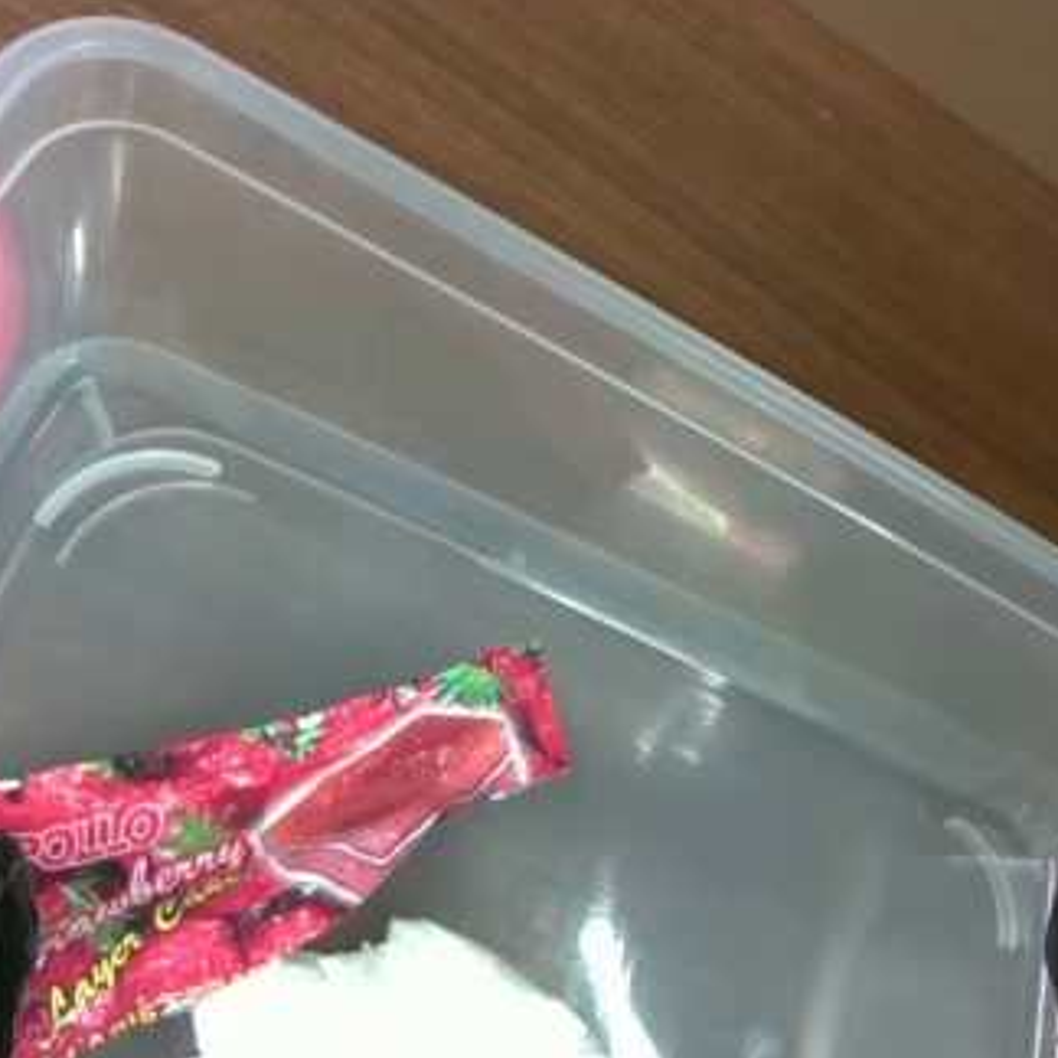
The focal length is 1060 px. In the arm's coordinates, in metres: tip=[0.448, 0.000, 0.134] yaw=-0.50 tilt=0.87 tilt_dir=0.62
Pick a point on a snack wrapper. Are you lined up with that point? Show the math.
Snack wrapper: at (259, 804)
Spot straight below the gripper: (258, 870)
Gap right in the picture ≈ 0.000 m
Gap up in the picture ≈ 0.012 m
Picture right, in the arm's axes = (cos(yaw), sin(yaw)) = (cos(-0.50), sin(-0.50)) = (0.878, -0.479)
Picture up, in the arm's axes = (-sin(yaw), cos(yaw)) = (0.479, 0.878)
Move = gap right * picture right + gap up * picture up = 0.000 * (0.878, -0.479) + 0.012 * (0.479, 0.878) = (0.006, 0.011) m
Target = tip + move = (0.448, 0.000) + (0.006, 0.011) = (0.454, 0.011) m
Distance to move = sqrt(0.006^2 + 0.011^2) = 0.013 m
Lined up (within 0.02 m)? 0.013 < 0.02, so yes
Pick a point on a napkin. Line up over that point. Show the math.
Napkin: at (390, 1010)
Spot straight below the gripper: (258, 870)
Gap right in the picture ≈ 0.027 m
Gap up in the picture ≈ -0.024 m
Picture right, in the arm's axes = (cos(yaw), sin(yaw)) = (cos(-0.50), sin(-0.50)) = (0.878, -0.479)
Picture up, in the arm's axes = (-sin(yaw), cos(yaw)) = (0.479, 0.878)
Move = gap right * picture right + gap up * picture up = 0.027 * (0.878, -0.479) + (-0.024) * (0.479, 0.878) = (0.012, -0.034) m
Target = tip + move = (0.448, 0.000) + (0.012, -0.034) = (0.460, -0.034) m
Distance to move = sqrt(0.012^2 + (-0.034)^2) = 0.036 m
Already lined up (within 0.02 m)? 0.036 >= 0.02, so no
